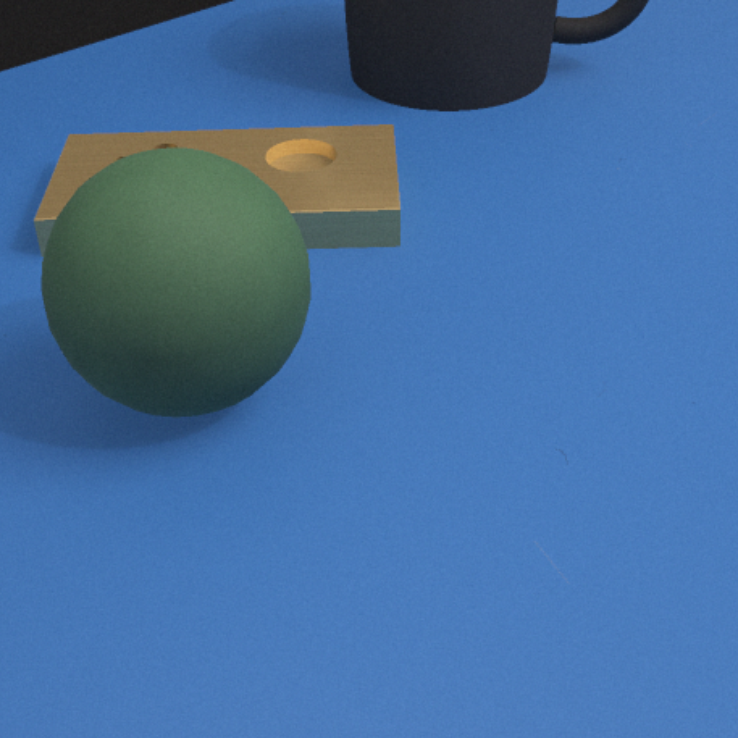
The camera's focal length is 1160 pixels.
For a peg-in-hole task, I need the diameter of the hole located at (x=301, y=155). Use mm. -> 24
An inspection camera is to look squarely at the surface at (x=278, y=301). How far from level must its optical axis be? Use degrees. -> 13
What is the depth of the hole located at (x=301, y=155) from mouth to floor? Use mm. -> 5
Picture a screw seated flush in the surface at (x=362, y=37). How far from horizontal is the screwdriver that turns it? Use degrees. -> 3
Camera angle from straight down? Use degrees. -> 53
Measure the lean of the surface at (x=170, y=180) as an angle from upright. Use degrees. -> 79
